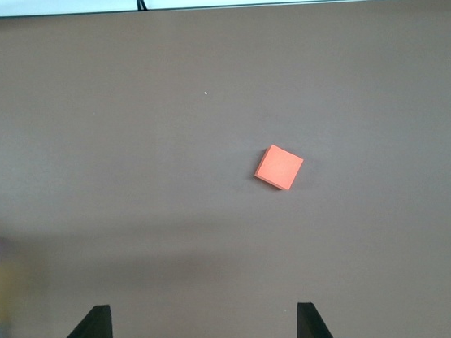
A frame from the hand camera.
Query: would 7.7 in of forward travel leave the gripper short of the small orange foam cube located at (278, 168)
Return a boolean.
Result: true
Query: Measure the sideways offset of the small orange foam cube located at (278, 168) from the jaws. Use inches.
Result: About 4.2 in to the right.
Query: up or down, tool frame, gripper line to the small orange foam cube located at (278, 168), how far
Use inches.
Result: Move 2.4 in up.
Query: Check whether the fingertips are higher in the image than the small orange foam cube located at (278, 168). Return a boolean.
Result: False.
